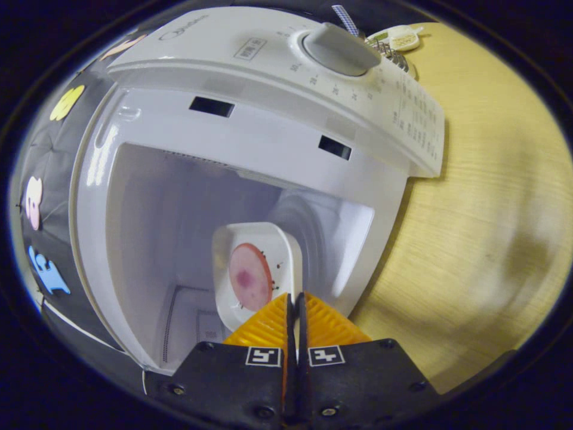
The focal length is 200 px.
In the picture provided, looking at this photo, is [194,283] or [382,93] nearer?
[382,93]

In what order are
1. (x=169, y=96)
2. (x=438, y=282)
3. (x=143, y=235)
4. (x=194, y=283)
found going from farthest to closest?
(x=194, y=283) > (x=143, y=235) > (x=438, y=282) > (x=169, y=96)

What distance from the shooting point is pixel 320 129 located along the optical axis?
100 mm

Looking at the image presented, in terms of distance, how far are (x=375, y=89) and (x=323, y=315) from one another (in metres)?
0.147

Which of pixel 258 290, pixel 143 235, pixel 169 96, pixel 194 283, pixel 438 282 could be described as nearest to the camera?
pixel 169 96

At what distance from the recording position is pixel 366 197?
4.86 inches

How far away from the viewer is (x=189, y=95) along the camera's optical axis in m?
0.074

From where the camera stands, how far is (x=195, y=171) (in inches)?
14.95

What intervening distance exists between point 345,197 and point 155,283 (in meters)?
0.482

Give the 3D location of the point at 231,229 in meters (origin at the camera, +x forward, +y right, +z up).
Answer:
(0.216, -0.063, -0.019)

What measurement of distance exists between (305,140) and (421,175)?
0.092m

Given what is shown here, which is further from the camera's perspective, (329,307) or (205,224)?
(205,224)

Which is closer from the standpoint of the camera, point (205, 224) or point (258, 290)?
point (258, 290)

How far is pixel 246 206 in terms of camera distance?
1.424 ft

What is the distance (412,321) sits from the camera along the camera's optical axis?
3.82 inches

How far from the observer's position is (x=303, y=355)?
6.0 centimetres

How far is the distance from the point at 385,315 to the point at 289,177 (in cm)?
14.1

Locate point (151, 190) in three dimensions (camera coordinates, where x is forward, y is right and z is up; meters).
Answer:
(0.347, -0.296, 0.064)

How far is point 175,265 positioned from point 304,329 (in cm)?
41.9

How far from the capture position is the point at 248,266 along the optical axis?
0.628 ft

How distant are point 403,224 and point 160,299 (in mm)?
533

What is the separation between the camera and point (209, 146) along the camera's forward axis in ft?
0.284

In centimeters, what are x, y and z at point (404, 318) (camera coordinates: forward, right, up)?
(10.5, 8.8, -8.7)
